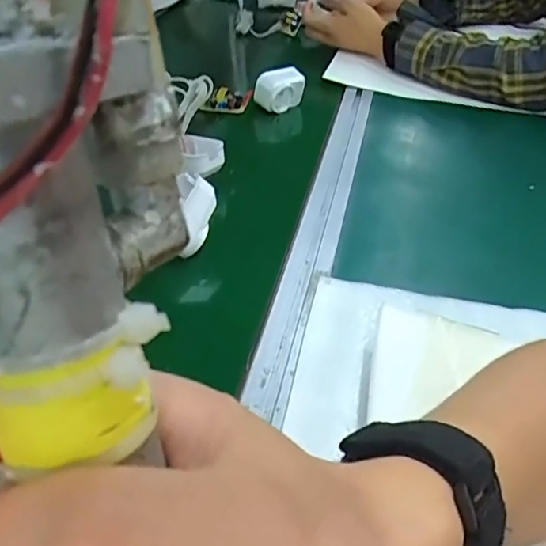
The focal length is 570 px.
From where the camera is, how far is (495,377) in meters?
0.278

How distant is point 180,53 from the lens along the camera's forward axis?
5.669 feet

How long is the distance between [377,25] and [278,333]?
70.5 centimetres

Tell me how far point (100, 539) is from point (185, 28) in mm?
1770

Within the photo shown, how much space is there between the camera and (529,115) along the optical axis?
30.98 inches

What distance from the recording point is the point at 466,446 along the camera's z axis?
0.174 meters

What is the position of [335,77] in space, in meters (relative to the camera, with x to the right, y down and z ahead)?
(0.095, -0.295, 0.854)

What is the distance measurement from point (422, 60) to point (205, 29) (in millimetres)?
946

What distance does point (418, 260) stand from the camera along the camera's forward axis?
52.6cm

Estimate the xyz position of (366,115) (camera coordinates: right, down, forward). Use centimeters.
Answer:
(12.6, -21.3, 76.4)

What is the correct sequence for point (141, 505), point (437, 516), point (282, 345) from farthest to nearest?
point (282, 345) → point (437, 516) → point (141, 505)

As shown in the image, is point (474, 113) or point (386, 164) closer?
point (386, 164)

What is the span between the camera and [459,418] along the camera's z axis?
10.49 inches

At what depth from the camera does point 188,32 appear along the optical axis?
1682 mm

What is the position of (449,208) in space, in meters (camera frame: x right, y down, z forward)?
(0.184, -0.067, 0.594)

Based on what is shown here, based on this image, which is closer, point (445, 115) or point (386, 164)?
point (386, 164)

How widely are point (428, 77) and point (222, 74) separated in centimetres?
101.2

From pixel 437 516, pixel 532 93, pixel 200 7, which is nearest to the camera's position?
pixel 437 516

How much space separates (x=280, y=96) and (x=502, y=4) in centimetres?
64.6

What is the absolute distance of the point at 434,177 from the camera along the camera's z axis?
0.646 metres

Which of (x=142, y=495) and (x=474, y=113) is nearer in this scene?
(x=142, y=495)

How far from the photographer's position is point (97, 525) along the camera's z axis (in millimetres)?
78

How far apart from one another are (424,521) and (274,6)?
4.078ft
